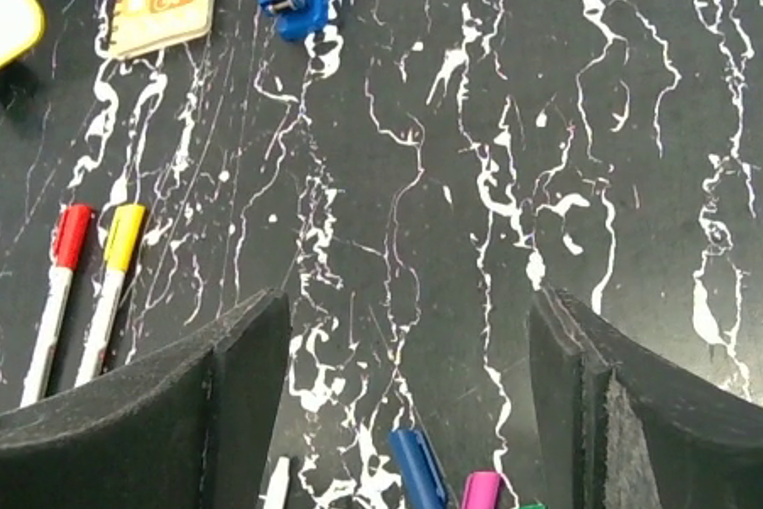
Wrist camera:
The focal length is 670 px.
Suppose a laser rangefinder on the camera measures both. Which reflection returns later, the red cap at [73, 227] or the purple cap at [483, 486]?
[a] the purple cap
[b] the red cap
-> b
If you average the pixel positions of the purple cap at [483, 486] and the yellow cap at [129, 215], is the result to the left or right of the purple cap at [483, 486]?
[a] right
[b] left
-> b
If a level laser beam moves upward across the image from its bottom, which of the purple cap at [483, 486] or the yellow cap at [129, 215] does it cross first?
[a] the yellow cap
[b] the purple cap
-> b
Does the red cap at [73, 227] miss out on being the less distant of it and the purple cap at [483, 486] from the lens?
[a] yes
[b] no
-> a
If this image were projected onto a see-through screen, is the red cap at [73, 227] on the right or left for viewers behind the screen?
[a] left
[b] right
-> b
Cropping in from just one edge, from which edge, top or bottom, would the purple cap at [483, 486] survive longer than the red cap at [73, 227]?
[a] bottom
[b] top
-> b
